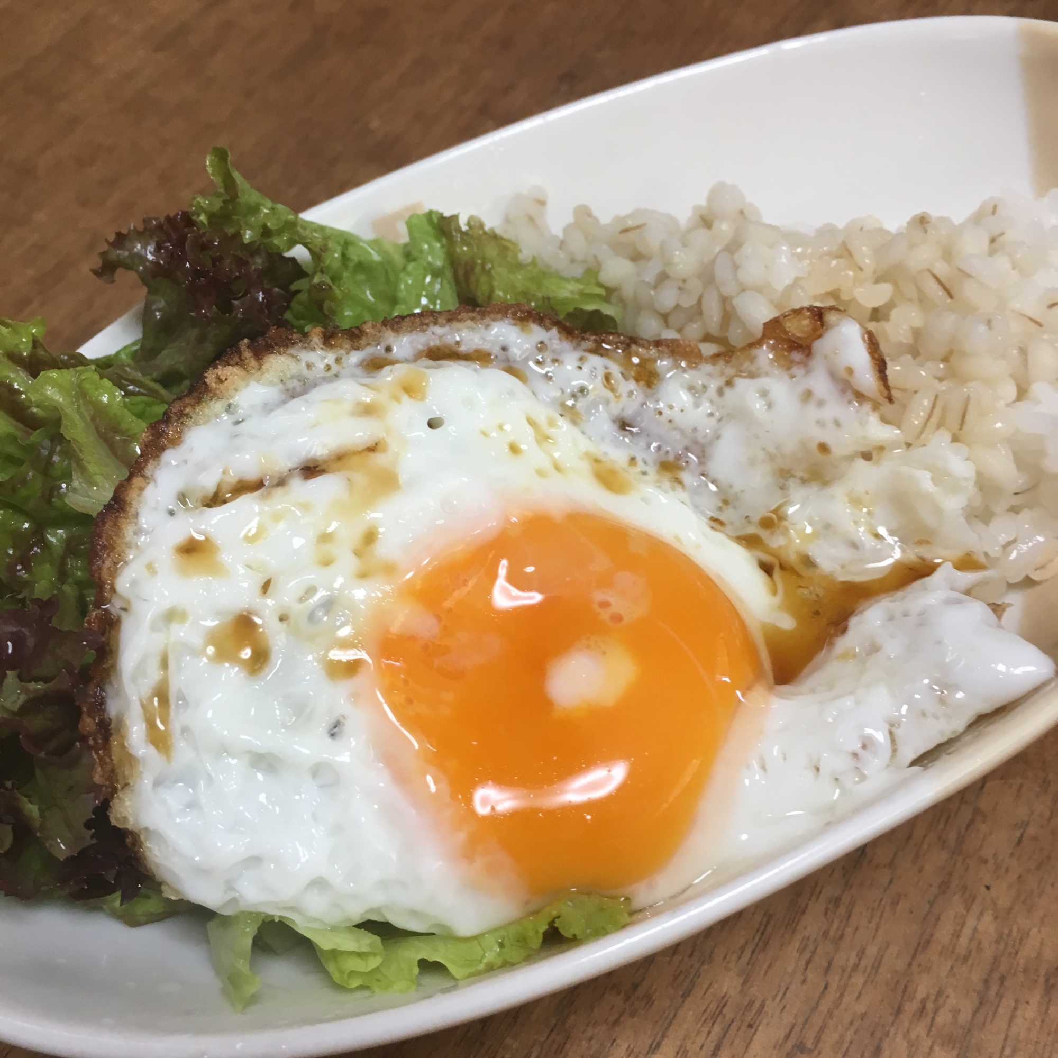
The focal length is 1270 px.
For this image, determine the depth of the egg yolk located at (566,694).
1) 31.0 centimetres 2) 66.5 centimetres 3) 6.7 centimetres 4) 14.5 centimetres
4) 14.5 centimetres
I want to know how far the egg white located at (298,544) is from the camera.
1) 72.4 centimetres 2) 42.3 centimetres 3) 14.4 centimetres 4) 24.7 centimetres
3) 14.4 centimetres
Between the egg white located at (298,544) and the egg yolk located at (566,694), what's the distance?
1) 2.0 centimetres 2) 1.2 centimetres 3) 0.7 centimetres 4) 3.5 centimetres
4) 3.5 centimetres
